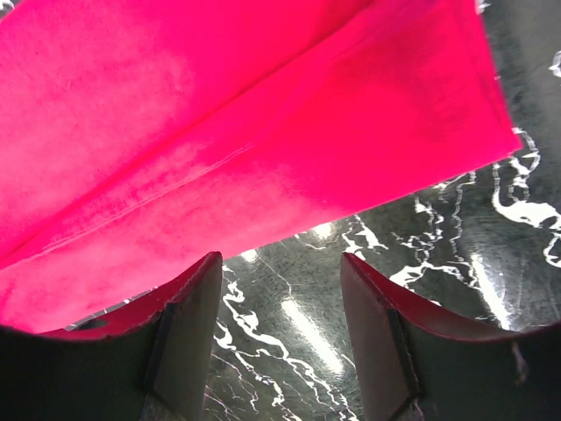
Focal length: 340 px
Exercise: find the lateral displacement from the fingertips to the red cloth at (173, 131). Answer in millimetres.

62 left

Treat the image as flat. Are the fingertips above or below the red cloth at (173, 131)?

below

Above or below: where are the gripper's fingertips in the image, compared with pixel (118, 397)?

above

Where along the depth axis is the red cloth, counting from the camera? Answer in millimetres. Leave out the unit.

200

